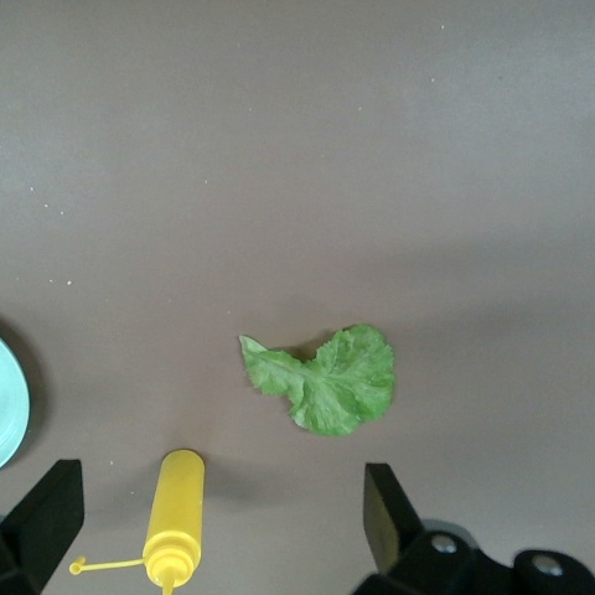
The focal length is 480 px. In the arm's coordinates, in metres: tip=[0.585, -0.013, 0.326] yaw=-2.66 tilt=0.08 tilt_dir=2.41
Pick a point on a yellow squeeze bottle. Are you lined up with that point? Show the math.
Yellow squeeze bottle: pixel (172, 548)
Where the gripper would land: (236, 297)
Offset right in the image ≈ -0.054 m
Offset up in the image ≈ -0.178 m
Image right, in the arm's axes = (cos(yaw), sin(yaw)) = (cos(-2.66), sin(-2.66)) = (-0.886, -0.463)
Image up, in the arm's axes = (-sin(yaw), cos(yaw)) = (0.463, -0.886)
Move = offset right * image right + offset up * image up = -0.054 * (-0.886, -0.463) + (-0.178) * (0.463, -0.886) = (-0.035, 0.183) m
Goal = tip + move = (0.585, -0.013) + (-0.035, 0.183) = (0.550, 0.170) m
Distance to move = sqrt((-0.035)^2 + 0.183^2) = 0.186 m
Lined up (within 0.02 m)? 0.186 >= 0.02, so no
